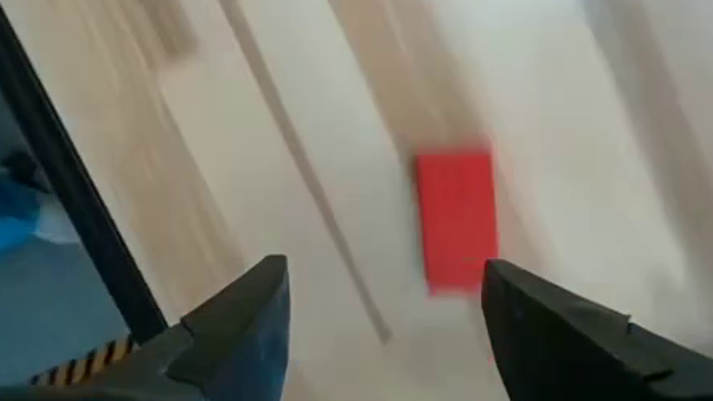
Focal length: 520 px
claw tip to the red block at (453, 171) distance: 11.8 centimeters
